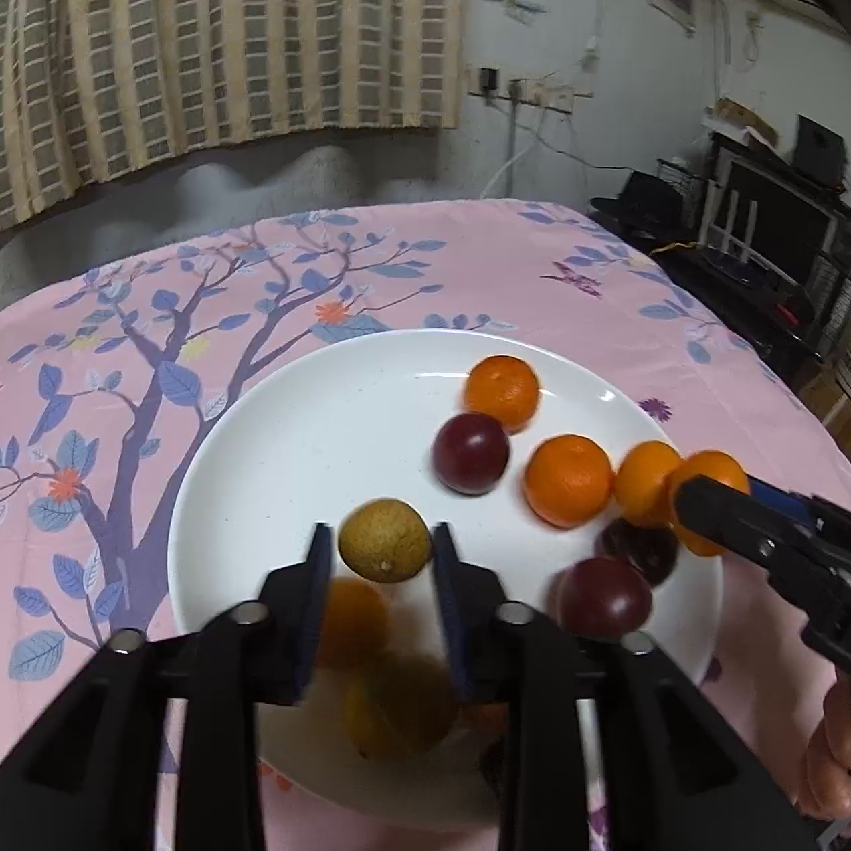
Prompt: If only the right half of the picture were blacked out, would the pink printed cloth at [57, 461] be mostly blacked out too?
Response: No

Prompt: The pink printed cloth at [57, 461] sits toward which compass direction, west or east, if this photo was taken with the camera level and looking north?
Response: West

